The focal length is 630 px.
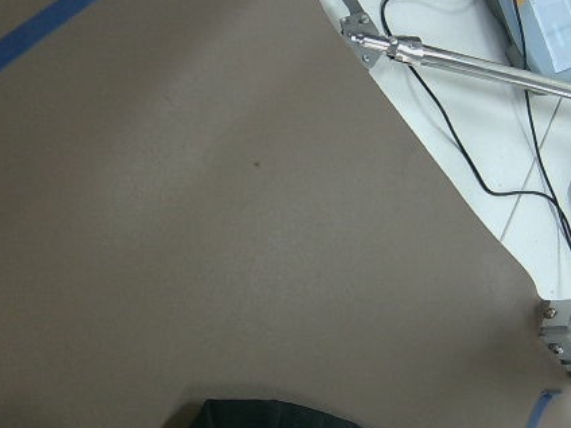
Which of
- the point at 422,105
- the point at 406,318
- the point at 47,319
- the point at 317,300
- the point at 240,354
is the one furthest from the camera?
the point at 422,105

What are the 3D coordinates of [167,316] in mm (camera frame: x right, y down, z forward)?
(-55, 48, 294)

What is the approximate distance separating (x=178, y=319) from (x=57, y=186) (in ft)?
0.270

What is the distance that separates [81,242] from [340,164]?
0.166m

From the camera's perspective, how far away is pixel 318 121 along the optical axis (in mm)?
374

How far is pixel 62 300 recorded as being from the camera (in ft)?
0.872

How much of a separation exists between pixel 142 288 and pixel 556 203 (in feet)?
1.908

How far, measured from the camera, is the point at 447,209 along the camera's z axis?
432mm

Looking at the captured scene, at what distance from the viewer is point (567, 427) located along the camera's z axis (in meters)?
0.471

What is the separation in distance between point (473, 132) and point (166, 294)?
45.7 cm

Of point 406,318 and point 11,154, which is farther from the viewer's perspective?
point 406,318

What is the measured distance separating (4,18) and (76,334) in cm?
14.1

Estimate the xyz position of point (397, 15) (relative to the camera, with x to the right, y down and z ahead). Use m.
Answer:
(0.112, -0.197, 0.615)

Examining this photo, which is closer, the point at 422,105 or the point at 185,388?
the point at 185,388

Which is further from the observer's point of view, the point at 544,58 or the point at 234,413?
the point at 544,58

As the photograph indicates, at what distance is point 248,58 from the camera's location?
350 millimetres

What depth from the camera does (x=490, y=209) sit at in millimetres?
648

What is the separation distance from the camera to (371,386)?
36.2cm

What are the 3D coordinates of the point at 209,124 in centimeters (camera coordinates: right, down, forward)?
(-4.0, -4.7, 32.6)

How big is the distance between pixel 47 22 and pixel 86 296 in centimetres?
12.5

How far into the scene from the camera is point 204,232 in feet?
1.028

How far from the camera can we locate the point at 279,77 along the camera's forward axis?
36.1 cm

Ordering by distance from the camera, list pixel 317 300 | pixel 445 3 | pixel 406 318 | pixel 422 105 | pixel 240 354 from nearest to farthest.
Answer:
pixel 240 354 → pixel 317 300 → pixel 406 318 → pixel 422 105 → pixel 445 3
